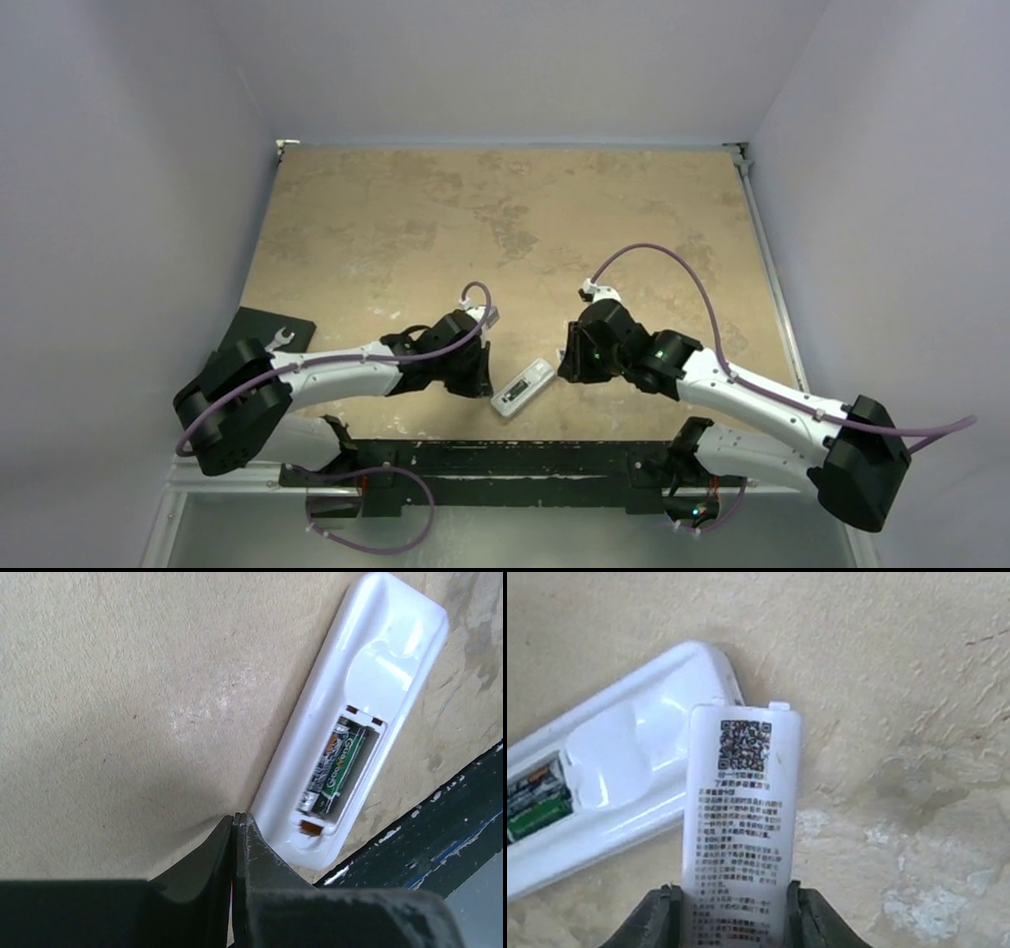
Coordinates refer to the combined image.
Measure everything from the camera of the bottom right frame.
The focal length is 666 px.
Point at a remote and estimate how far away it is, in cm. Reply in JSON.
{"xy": [590, 773], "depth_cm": 21.2}
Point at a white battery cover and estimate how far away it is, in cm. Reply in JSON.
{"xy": [739, 826], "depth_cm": 14.3}
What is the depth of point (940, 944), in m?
0.206
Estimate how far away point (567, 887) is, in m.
0.253
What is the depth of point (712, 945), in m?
0.148
